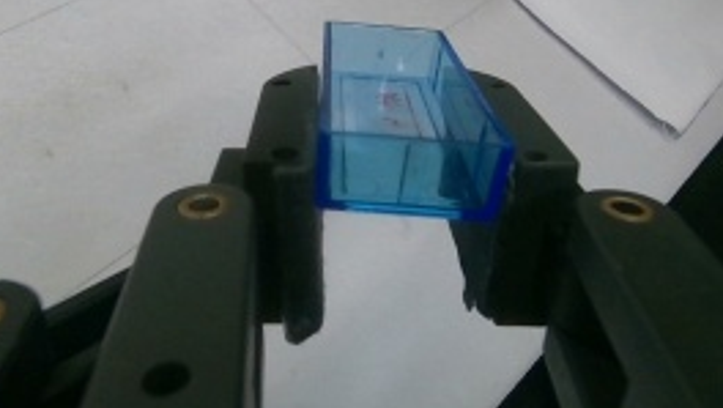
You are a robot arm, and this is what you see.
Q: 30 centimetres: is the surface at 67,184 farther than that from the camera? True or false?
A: false
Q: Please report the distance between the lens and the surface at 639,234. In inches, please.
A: 3.0 inches
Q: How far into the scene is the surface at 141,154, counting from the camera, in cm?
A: 19.0 centimetres
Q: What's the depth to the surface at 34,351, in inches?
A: 2.5 inches
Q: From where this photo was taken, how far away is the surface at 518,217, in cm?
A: 9.2 centimetres
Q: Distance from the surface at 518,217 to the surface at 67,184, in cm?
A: 14.5 centimetres
